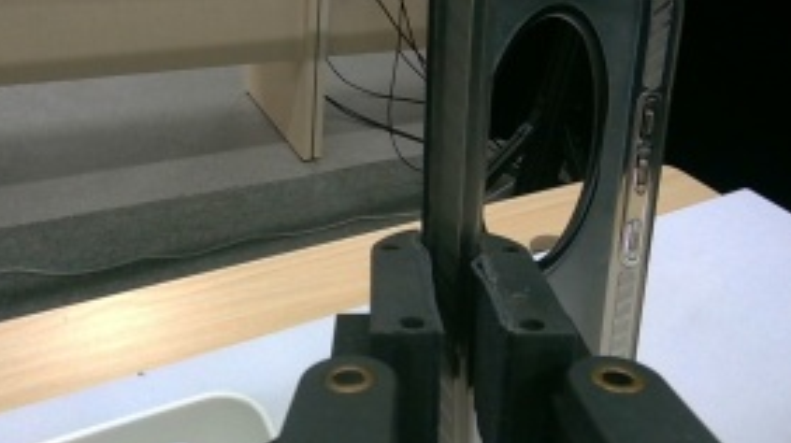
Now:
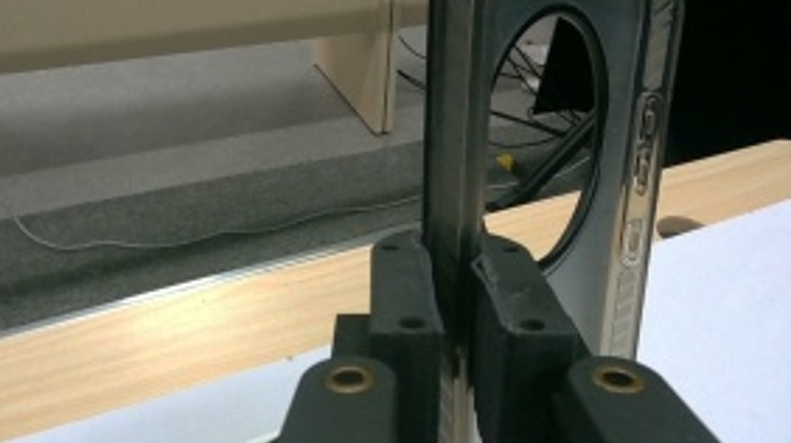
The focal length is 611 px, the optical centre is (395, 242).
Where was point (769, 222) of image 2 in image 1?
hidden
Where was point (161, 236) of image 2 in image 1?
[76, 263]
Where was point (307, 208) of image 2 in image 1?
[231, 234]
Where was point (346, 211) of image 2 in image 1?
[271, 237]
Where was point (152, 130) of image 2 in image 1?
[74, 154]
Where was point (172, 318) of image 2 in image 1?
[31, 336]
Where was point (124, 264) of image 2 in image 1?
[35, 292]
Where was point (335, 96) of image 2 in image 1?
[265, 123]
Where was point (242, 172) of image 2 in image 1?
[166, 197]
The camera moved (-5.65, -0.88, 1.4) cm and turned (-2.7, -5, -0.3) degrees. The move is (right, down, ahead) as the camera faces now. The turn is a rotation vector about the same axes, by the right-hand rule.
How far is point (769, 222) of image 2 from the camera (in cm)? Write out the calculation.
In image 1: hidden, so can't triangulate
Depth ~ 49.9 cm
